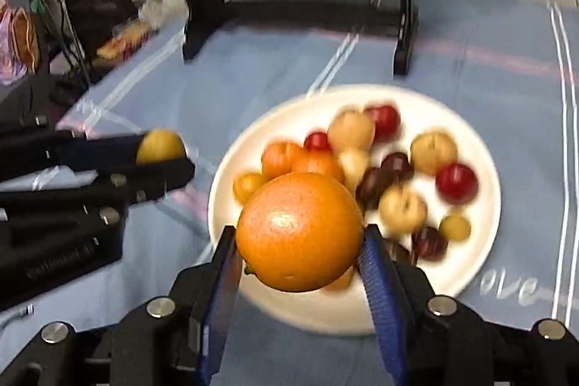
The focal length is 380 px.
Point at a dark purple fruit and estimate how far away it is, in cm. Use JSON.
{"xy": [398, 162], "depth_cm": 32.7}
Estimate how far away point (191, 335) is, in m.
0.069
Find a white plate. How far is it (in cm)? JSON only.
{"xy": [330, 313], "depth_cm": 25.9}
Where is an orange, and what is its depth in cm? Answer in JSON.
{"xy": [300, 228], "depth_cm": 10.2}
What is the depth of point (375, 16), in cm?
49.4
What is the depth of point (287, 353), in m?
0.256
